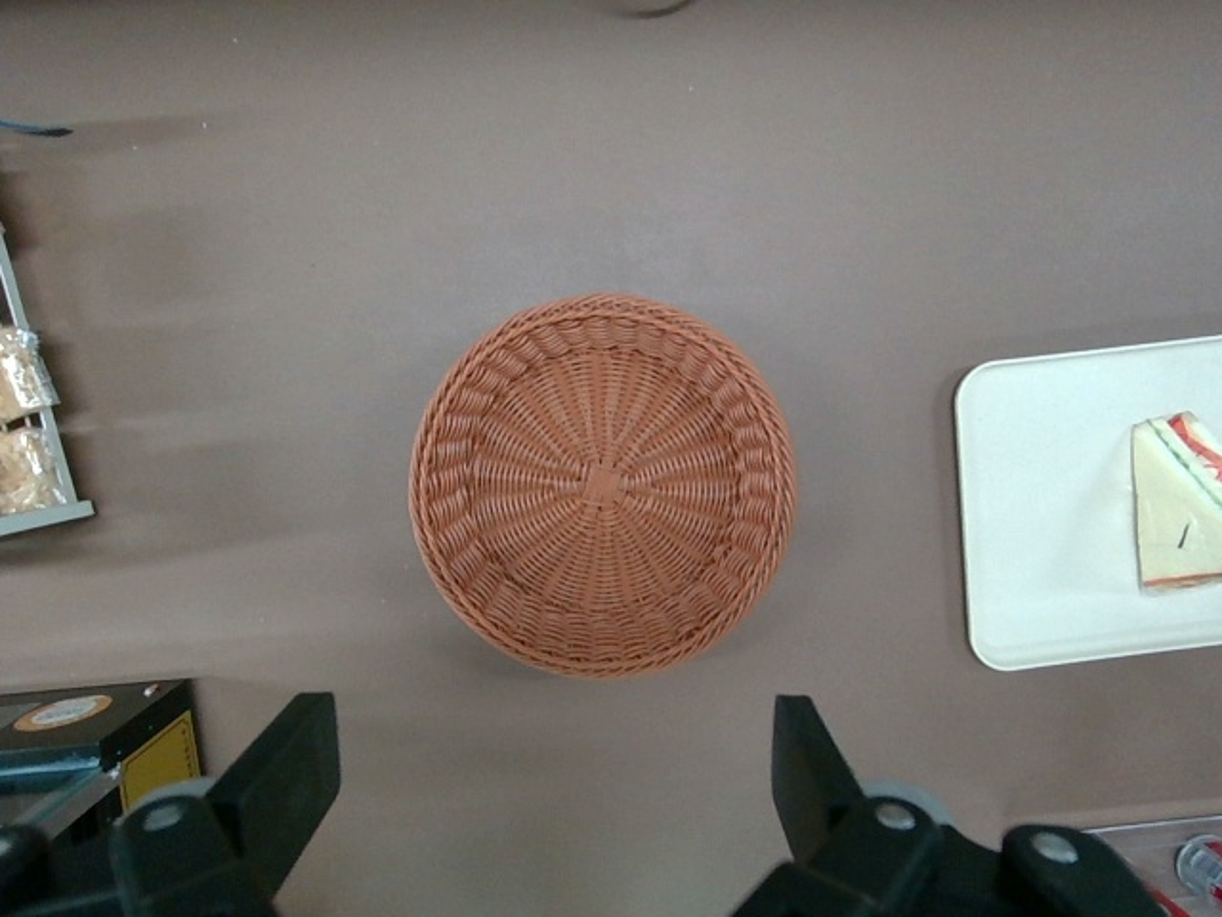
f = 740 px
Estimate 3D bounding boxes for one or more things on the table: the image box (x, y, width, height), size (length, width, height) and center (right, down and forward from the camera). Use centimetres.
- round wicker basket: [411, 294, 385, 384]; [28.2, 28.2, 5.9]; [-0.5, 2.4, 58.8] cm

